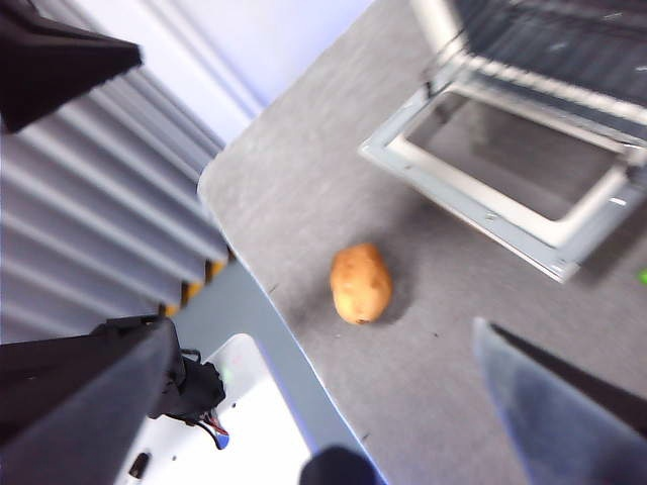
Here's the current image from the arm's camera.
With 0.1 meters more along my pointing direction, would I still be short of the potato at [361, 284]? (yes/no) Answer: yes
Is the potato at [361, 284] positioned to the left or right of the gripper in this frame? Answer: right
